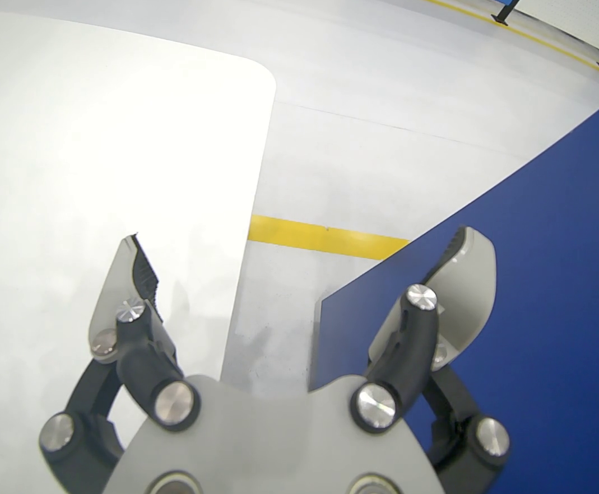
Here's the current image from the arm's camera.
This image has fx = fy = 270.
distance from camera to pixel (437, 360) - 8.6 cm
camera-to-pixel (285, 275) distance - 82.7 cm
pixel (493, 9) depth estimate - 214.8 cm
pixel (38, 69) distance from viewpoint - 24.7 cm
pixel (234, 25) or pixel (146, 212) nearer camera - pixel (146, 212)
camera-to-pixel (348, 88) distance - 131.5 cm
